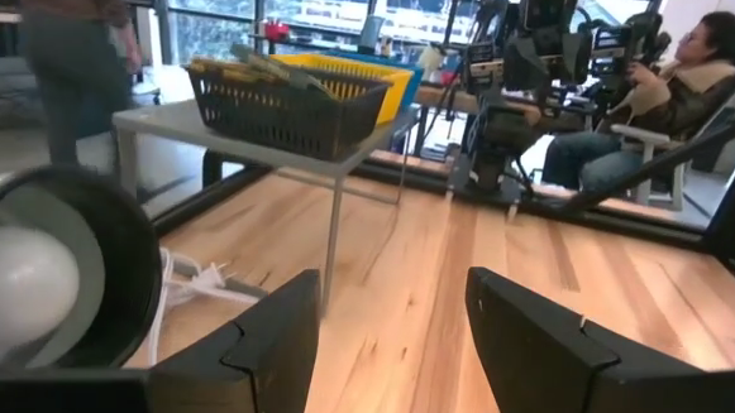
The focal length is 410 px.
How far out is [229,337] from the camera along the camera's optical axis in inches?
2.58

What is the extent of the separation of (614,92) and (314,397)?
236.7 centimetres

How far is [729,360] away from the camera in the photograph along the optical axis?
1.345ft

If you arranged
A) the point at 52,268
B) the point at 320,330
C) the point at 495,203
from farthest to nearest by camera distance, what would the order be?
the point at 495,203, the point at 320,330, the point at 52,268

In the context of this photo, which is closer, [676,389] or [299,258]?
[676,389]

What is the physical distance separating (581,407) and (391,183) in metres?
0.69

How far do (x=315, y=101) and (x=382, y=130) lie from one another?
0.502ft

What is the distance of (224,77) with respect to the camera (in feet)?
1.08

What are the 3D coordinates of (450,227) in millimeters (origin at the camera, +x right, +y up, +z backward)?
(123, -32, -609)

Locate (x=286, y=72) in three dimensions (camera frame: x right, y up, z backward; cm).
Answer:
(-6.1, 10.1, -30.8)

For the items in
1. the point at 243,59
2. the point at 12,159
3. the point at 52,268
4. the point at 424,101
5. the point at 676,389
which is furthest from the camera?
the point at 12,159

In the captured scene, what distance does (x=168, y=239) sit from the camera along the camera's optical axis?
0.48 meters

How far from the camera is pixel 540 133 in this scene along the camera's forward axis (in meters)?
0.63

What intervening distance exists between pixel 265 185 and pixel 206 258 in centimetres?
23.0

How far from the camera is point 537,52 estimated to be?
1.597 feet

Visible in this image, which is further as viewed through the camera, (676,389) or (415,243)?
(415,243)

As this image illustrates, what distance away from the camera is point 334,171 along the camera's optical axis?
1.076 feet

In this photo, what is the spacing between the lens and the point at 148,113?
0.39 metres

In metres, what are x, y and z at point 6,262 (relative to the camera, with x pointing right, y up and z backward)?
(-0.159, -0.025, -0.175)

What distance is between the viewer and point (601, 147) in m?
2.17

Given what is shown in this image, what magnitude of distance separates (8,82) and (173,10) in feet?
6.73
